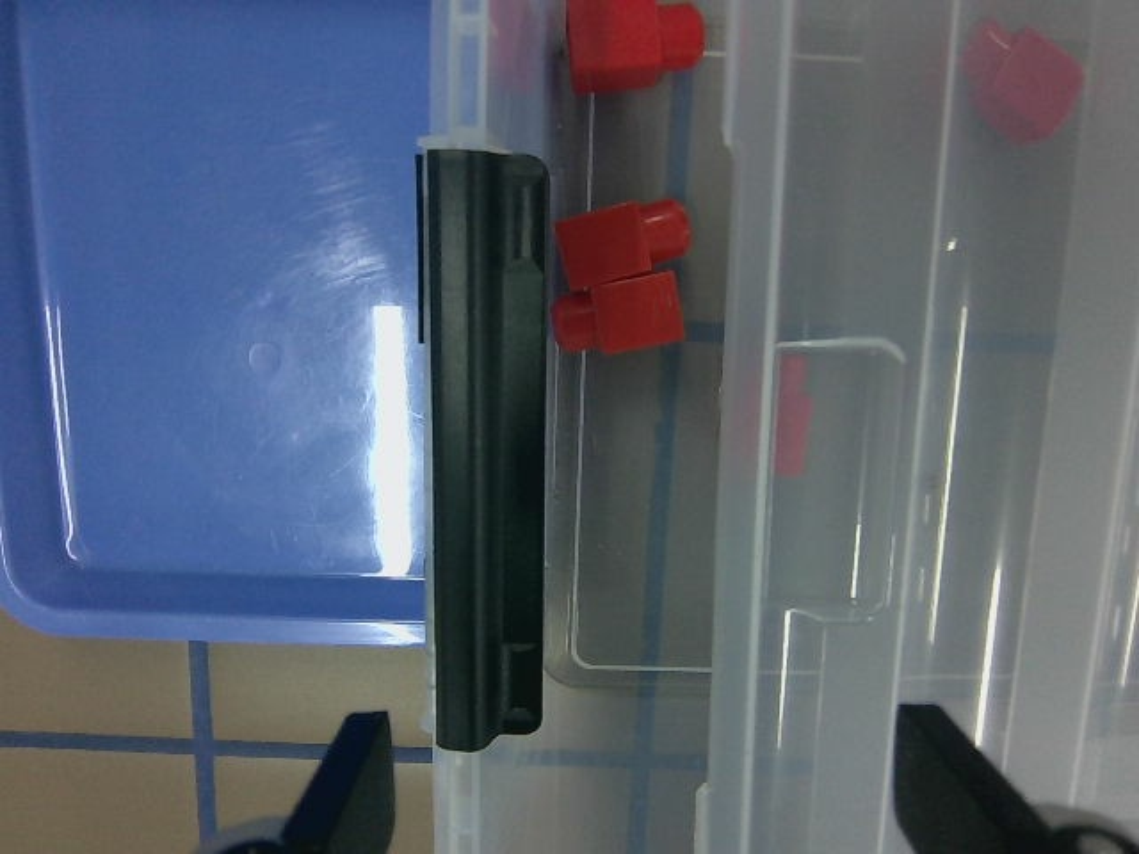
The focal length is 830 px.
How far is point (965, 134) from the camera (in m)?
0.368
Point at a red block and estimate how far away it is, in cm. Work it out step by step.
Position in the image: (623, 43)
Edges: (568, 47), (703, 47)
Apparent span = 703 - 568 = 135 px
True span ≈ 5.6 cm
Distance = focal length * true span / apparent span = 830 * 5.6 / 135 = 34.4 cm
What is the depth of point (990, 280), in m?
0.383
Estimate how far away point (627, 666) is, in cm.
42.1
